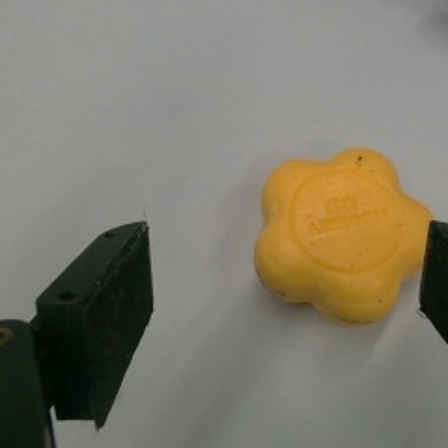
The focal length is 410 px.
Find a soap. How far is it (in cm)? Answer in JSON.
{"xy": [338, 236], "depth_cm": 13.4}
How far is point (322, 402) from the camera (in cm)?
14.6
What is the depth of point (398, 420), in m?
0.142
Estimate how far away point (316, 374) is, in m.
0.150
